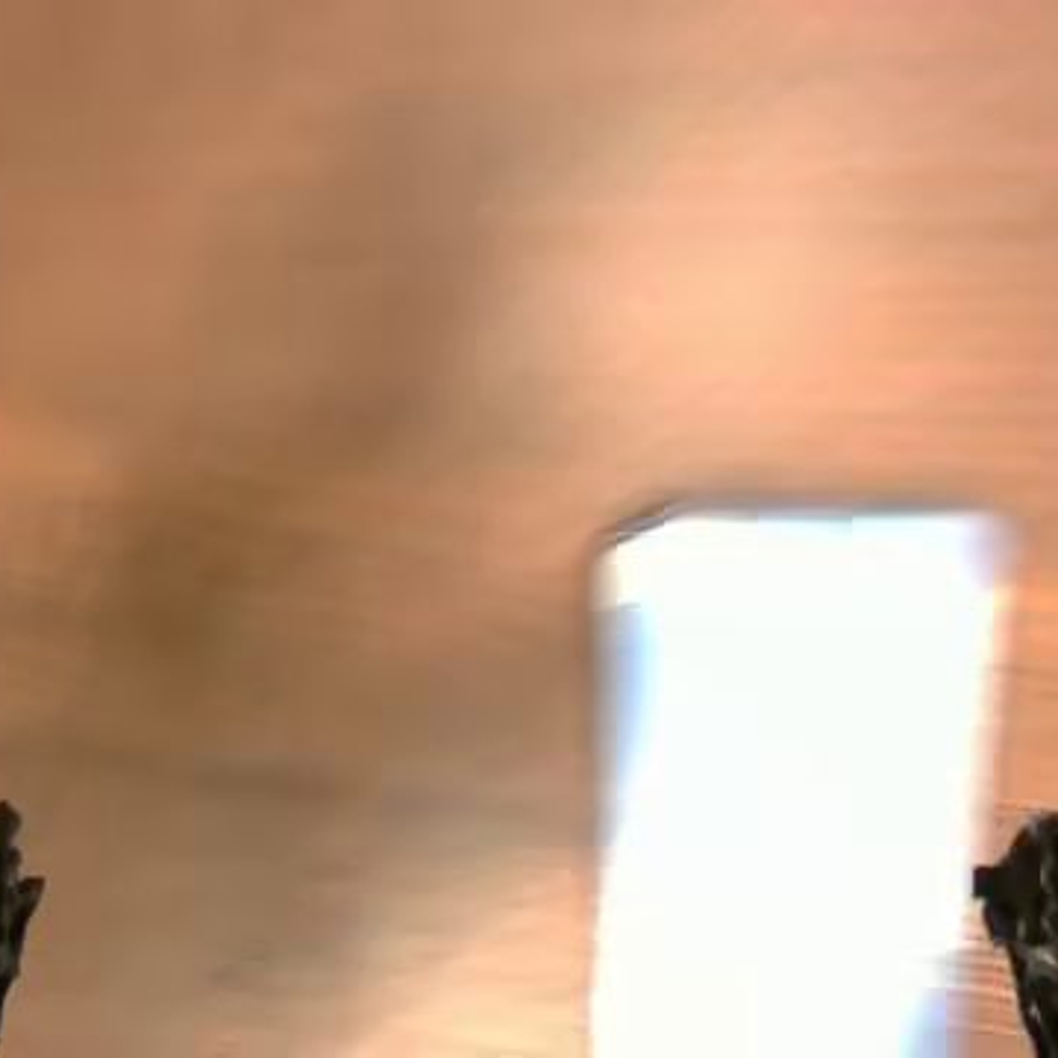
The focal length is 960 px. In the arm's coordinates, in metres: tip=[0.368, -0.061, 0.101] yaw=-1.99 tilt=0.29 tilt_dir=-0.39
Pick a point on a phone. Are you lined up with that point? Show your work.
Phone: at (800, 627)
Spot straight below the gripper: (479, 603)
Offset right in the picture ≈ 0.068 m
Offset up in the picture ≈ -0.003 m
Picture right, in the arm's axes = (cos(yaw), sin(yaw)) = (cos(-1.99), sin(-1.99)) = (-0.407, -0.913)
Picture up, in the arm's axes = (-sin(yaw), cos(yaw)) = (0.913, -0.407)
Move = offset right × picture right + offset up × picture up = 0.068 × (-0.407, -0.913) + (-0.003) × (0.913, -0.407) = (-0.030, -0.061) m
Goal = tip + move = (0.368, -0.061) + (-0.030, -0.061) = (0.338, -0.122) m
Length of the move = √((-0.030)² + (-0.061)²) = 0.068 m
Lined up (within 0.02 m)? 0.068 ≥ 0.02, so no
